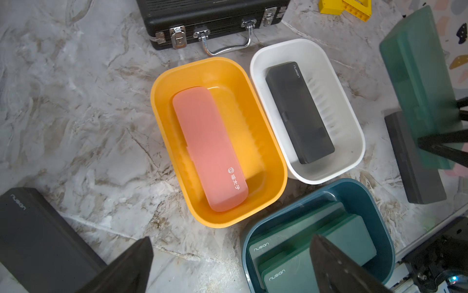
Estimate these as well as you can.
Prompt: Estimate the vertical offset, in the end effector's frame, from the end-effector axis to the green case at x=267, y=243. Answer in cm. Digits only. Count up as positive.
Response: -16

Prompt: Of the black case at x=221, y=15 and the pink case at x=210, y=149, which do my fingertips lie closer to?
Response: pink case

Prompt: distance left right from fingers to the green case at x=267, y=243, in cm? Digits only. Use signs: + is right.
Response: 6

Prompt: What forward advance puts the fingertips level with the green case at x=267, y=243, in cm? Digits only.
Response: 12

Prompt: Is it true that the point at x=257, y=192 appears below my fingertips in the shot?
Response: no

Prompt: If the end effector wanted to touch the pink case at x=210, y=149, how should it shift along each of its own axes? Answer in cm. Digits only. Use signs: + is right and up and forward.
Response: (-4, -4, 20)

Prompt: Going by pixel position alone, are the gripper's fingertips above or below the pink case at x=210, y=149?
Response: below

